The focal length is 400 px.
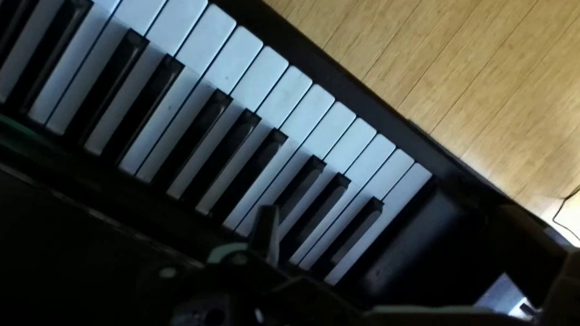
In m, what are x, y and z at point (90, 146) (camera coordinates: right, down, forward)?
(-0.152, -0.012, 0.313)

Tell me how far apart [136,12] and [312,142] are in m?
0.160

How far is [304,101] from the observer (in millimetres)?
320

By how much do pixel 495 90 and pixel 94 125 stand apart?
1.175 metres

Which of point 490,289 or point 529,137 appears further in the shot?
point 529,137

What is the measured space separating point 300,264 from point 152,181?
0.150 metres

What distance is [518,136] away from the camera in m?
1.232

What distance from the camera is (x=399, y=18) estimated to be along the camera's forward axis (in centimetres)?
109.1

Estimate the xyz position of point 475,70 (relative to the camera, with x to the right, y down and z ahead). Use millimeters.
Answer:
(543, -271, 1155)

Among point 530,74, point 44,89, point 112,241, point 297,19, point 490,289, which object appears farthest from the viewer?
point 530,74

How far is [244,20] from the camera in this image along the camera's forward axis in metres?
0.302

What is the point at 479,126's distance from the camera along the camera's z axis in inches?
47.59

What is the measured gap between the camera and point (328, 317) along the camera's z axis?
0.084 metres

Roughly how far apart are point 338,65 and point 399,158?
0.097m

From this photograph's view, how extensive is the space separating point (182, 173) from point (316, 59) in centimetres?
14.1

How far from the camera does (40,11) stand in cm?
28.0

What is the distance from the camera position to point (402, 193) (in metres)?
0.360

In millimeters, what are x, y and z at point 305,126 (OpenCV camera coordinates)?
(13, -30, 327)

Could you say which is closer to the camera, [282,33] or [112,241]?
[112,241]

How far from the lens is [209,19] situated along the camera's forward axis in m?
0.293

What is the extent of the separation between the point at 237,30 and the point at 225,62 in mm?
25

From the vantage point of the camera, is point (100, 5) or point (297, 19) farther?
point (297, 19)

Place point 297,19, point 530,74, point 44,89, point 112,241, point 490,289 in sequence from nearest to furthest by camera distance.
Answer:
1. point 112,241
2. point 44,89
3. point 490,289
4. point 297,19
5. point 530,74
